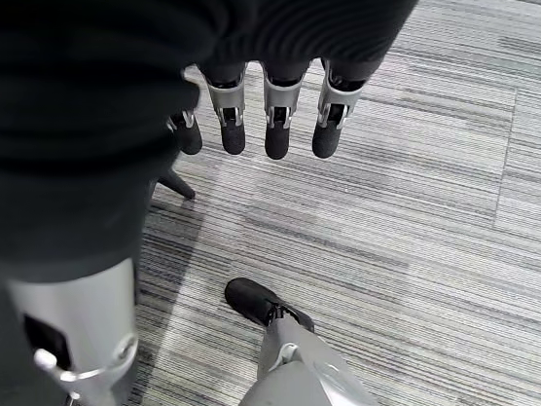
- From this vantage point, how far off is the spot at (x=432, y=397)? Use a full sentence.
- The range from the camera to the spot at (x=432, y=397) is 52.8 cm.
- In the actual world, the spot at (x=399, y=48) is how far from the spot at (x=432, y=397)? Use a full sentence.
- The estimated distance from the spot at (x=432, y=397) to the spot at (x=399, y=48) is 69.4 cm.
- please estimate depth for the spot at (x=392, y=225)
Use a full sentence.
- Measured from the camera, the spot at (x=392, y=225) is 61.0 cm away.
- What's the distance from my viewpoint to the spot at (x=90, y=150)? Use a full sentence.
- The z-distance from the camera to the spot at (x=90, y=150) is 6.0 cm.
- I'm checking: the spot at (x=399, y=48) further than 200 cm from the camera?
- no
